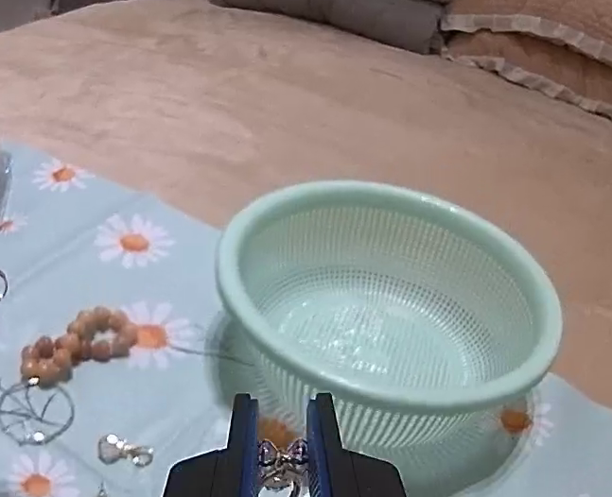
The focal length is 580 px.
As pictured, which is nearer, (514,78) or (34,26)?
(34,26)

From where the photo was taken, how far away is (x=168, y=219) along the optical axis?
0.469 meters

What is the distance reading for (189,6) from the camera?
1.307m

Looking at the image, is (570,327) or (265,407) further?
(570,327)

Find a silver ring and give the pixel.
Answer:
(285, 465)

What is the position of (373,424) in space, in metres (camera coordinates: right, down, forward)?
(0.035, 0.090, 0.288)

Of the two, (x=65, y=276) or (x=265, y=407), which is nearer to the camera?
(x=265, y=407)

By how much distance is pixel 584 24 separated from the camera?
1188 millimetres

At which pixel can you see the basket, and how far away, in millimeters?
(533, 301), 348 millimeters

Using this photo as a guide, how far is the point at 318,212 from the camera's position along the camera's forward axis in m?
0.412

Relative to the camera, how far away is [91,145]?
0.567m

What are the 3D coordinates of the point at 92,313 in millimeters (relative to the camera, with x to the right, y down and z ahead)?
(-134, 40, 347)

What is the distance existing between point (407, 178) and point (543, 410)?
13.44 inches

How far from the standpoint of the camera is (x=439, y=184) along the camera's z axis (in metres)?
0.646

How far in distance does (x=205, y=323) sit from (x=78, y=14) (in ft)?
3.258

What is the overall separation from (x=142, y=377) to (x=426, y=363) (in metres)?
0.186

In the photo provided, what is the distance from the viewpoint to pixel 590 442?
1.121 ft

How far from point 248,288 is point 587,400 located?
25.6cm

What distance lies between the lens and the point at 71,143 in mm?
562
